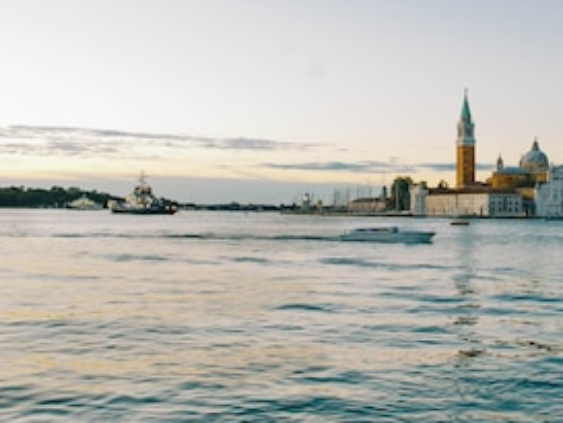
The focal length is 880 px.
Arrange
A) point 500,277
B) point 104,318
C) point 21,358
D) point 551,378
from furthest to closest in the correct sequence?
point 500,277, point 104,318, point 21,358, point 551,378

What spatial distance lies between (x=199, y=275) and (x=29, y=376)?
74.7 feet

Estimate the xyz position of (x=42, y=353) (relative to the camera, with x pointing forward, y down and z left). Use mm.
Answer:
(18162, 2706, 4537)

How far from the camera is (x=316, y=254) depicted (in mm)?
56467

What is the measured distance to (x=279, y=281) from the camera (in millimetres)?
35337

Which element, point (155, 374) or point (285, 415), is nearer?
point (285, 415)

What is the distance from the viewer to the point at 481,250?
63438 millimetres

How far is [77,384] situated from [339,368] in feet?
14.4

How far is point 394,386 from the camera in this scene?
1439 cm

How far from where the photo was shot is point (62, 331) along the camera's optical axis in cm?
2146

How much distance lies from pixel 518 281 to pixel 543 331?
15.6 meters

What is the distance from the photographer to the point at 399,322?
22.6 m

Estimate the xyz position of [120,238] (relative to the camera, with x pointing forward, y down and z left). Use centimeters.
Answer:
(7893, 219, 1357)

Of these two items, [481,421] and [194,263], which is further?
[194,263]

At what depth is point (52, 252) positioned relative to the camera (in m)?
56.9

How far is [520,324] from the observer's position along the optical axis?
72.0 ft

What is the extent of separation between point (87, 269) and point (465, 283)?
17803 millimetres

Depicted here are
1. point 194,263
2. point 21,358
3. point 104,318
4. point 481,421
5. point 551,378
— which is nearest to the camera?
point 481,421

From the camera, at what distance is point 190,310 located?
25394 millimetres

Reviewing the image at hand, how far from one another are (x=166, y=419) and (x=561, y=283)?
1013 inches

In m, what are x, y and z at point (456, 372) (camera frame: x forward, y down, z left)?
(15.51, 2.83, -3.09)

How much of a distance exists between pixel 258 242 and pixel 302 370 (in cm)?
5809

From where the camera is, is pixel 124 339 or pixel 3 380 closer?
pixel 3 380
